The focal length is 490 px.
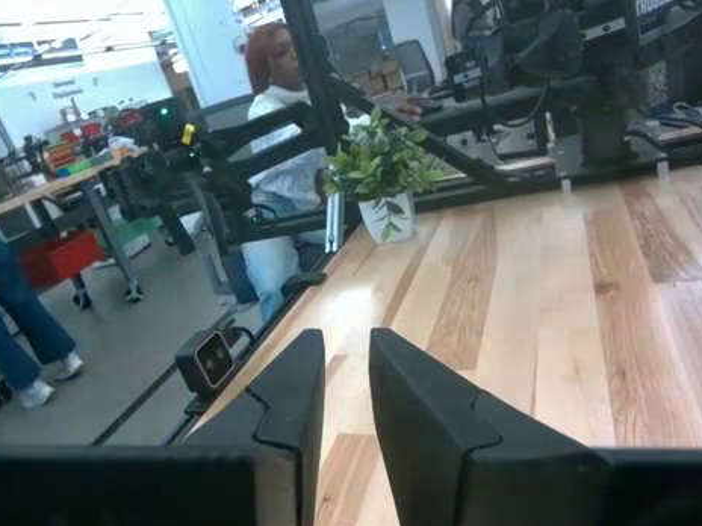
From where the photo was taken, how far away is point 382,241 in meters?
0.676

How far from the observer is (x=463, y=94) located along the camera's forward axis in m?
0.604

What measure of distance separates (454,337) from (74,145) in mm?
3608

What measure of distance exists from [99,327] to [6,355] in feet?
2.921

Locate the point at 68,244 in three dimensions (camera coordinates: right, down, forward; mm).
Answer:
(-1819, -123, 3008)

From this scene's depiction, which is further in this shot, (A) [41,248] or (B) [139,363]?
(A) [41,248]

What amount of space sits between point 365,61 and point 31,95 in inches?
119.00

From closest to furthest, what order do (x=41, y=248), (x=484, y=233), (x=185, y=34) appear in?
(x=484, y=233) → (x=41, y=248) → (x=185, y=34)

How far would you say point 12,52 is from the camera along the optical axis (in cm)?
404.4

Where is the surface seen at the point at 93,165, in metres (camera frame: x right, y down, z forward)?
(-1.715, -0.651, 3.119)

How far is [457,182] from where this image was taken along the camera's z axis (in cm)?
78.0

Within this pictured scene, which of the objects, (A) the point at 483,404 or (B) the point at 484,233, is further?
(B) the point at 484,233

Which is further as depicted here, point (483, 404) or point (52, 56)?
point (52, 56)

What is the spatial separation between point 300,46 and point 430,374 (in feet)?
2.384

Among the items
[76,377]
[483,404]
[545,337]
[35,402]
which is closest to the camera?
[483,404]

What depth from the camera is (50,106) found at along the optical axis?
4.263 m

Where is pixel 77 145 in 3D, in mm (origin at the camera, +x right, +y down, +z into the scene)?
(-1926, -830, 3295)

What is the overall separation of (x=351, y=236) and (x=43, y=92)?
4.692 m

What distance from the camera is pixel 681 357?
35.3 centimetres

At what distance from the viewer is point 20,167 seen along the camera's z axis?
10.217 ft

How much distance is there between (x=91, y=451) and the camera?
34 millimetres

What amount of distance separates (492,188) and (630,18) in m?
0.277

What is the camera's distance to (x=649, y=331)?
1.258 ft
